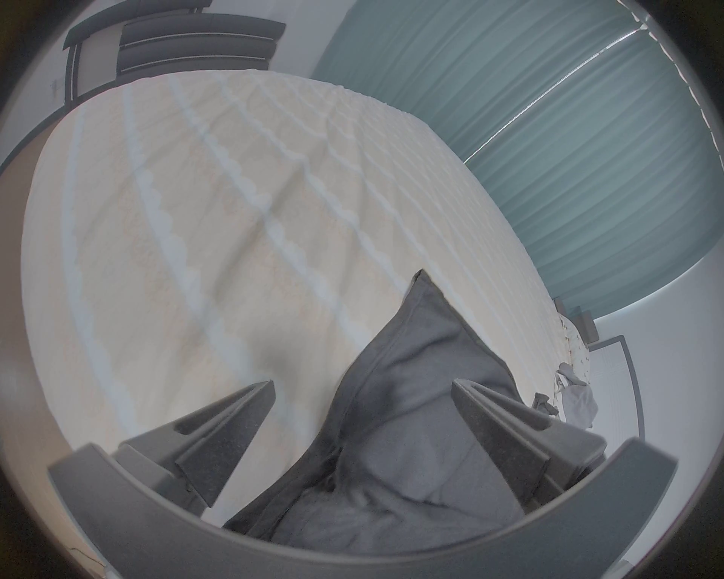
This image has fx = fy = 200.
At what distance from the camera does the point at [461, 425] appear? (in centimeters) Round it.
16

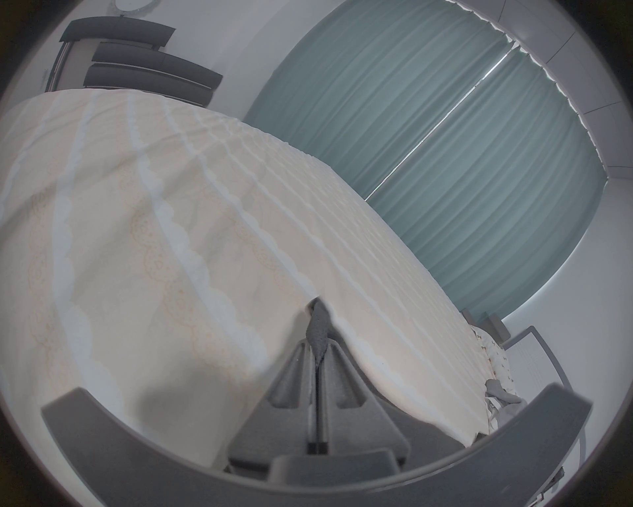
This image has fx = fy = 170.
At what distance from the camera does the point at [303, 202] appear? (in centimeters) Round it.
29

